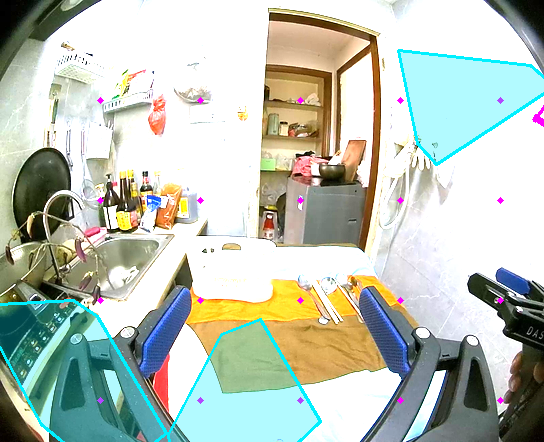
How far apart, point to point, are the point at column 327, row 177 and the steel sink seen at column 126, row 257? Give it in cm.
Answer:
141.2
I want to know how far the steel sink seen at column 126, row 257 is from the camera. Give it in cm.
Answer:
71.2
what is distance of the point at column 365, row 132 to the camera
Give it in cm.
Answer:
141.5
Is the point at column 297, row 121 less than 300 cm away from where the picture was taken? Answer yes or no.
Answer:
Yes.
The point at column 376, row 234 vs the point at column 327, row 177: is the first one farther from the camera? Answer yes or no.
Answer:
No.
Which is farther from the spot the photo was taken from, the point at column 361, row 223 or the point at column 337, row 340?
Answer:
point at column 361, row 223
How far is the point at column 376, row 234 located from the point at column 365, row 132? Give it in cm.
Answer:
86.0
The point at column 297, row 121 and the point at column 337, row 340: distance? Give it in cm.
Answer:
227.2
